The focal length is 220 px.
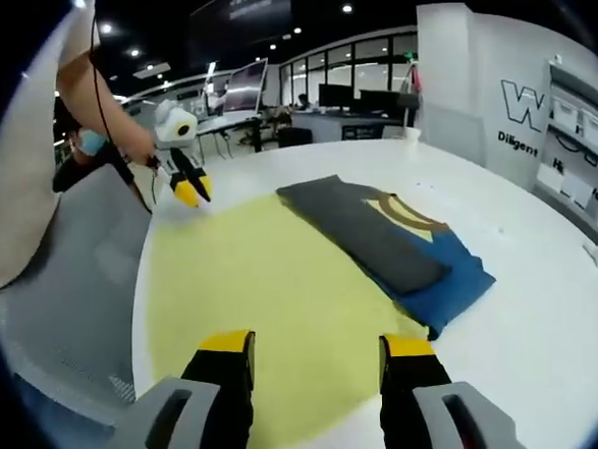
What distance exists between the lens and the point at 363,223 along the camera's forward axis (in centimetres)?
31.3

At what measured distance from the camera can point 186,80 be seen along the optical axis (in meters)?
4.64

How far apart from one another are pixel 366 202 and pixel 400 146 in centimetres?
64.6

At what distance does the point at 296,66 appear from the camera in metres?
5.06

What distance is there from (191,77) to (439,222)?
698.7 centimetres

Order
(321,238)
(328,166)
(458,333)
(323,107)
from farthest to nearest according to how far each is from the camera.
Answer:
(323,107)
(328,166)
(321,238)
(458,333)

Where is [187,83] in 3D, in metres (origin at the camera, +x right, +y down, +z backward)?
(-3.282, -4.123, -4.697)

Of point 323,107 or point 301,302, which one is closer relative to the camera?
point 301,302

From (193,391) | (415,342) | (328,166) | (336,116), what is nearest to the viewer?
(193,391)

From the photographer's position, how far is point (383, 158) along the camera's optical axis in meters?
0.64

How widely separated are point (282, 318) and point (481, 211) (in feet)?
1.50

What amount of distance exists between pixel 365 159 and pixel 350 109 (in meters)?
2.48

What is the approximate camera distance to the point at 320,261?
256mm

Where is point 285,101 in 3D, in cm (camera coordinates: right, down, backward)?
(-43.9, -367.5, -568.5)

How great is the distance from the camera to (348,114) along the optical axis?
88.33 inches

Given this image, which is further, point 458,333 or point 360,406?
point 458,333

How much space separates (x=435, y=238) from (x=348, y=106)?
10.015ft

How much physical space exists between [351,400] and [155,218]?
0.46 meters

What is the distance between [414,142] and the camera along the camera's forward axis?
880 millimetres

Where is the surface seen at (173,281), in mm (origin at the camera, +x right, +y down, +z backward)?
(-160, 69, -234)

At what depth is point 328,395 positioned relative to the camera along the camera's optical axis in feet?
0.41

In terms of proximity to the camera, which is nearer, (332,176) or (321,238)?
(321,238)

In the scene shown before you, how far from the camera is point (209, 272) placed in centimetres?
24.7
